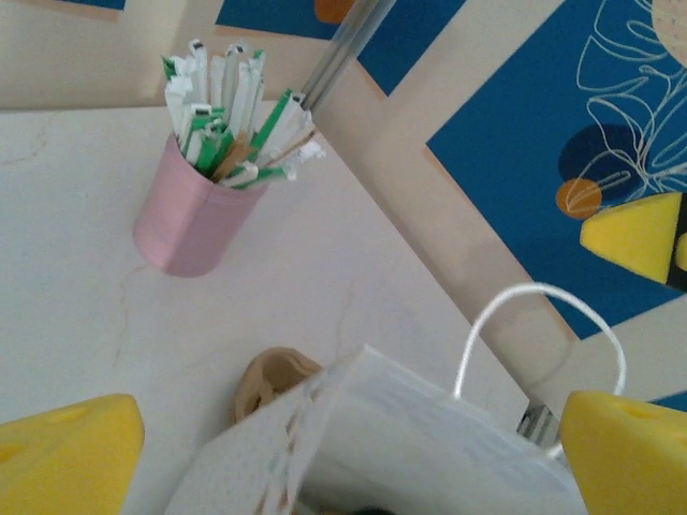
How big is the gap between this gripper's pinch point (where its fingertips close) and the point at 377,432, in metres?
0.21

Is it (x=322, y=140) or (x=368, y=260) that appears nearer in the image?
(x=368, y=260)

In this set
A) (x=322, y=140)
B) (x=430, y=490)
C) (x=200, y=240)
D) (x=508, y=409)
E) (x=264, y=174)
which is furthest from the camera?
(x=322, y=140)

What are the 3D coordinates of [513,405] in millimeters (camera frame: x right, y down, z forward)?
(279, 244, 690)

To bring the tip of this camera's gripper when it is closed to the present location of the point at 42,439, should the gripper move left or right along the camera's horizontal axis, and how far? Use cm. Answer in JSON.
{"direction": "left", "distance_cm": 5.3}

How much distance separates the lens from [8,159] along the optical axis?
43.9cm

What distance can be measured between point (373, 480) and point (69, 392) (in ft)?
0.88

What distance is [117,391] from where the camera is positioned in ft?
1.25

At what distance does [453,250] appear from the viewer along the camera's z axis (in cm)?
76.8

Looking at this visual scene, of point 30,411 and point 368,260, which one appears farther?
point 368,260

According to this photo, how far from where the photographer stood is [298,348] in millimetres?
516

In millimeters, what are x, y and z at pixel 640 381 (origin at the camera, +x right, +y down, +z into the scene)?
(454, 191, 641)

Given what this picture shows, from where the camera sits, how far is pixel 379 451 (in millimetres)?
300

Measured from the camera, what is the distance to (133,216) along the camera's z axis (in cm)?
48.5

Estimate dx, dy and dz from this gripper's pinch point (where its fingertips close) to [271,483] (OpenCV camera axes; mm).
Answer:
(-33, 64, 89)

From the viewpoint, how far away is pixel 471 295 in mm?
772

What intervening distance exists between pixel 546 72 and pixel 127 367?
2.148 ft

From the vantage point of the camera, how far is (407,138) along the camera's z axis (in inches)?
30.05

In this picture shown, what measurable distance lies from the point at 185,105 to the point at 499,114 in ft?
1.67

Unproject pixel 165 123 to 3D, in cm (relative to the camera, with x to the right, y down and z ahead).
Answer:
(-25.2, -18.8, 59.2)

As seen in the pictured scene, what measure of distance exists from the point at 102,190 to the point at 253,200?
0.662ft

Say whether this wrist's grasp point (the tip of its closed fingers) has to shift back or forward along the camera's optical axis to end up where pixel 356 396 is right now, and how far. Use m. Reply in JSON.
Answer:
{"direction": "forward", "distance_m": 0.157}

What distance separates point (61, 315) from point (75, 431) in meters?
0.38

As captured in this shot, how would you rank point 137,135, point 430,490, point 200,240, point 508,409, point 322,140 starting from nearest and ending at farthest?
point 430,490 → point 200,240 → point 137,135 → point 508,409 → point 322,140

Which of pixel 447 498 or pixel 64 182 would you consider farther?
pixel 64 182

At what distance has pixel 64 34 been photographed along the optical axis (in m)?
0.46

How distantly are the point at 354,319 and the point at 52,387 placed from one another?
357 millimetres
